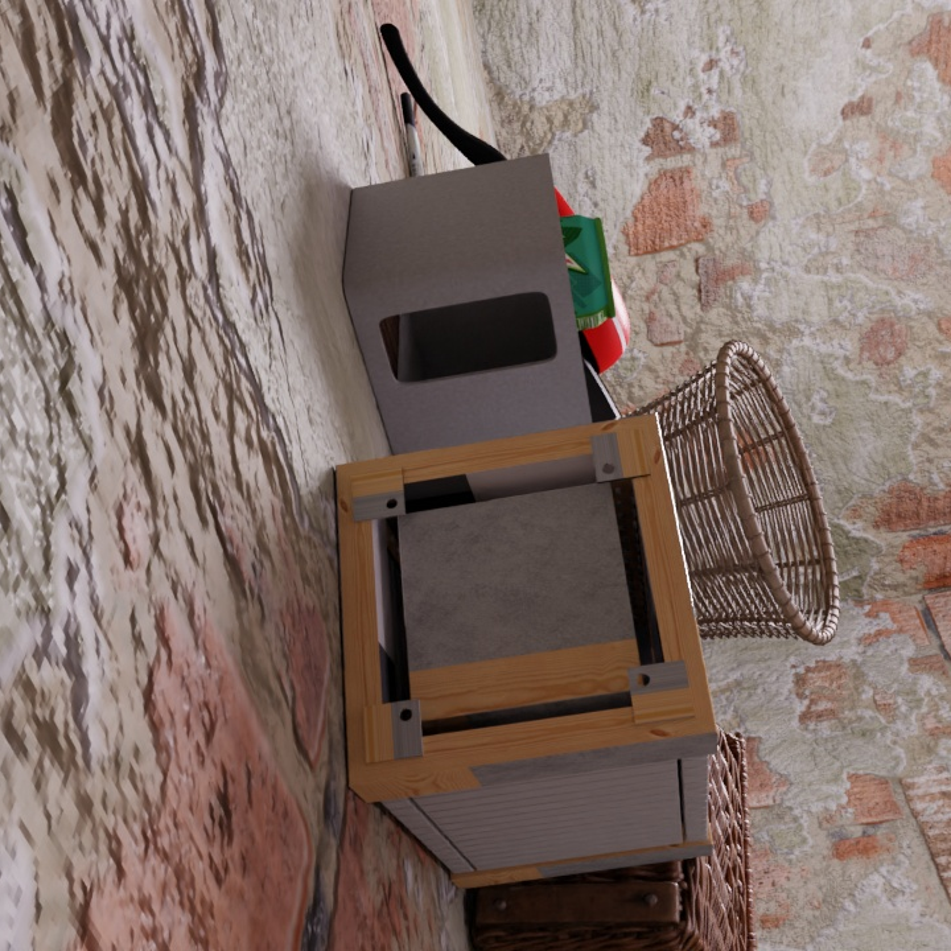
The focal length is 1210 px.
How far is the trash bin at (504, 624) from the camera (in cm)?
60.1
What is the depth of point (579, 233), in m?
1.004
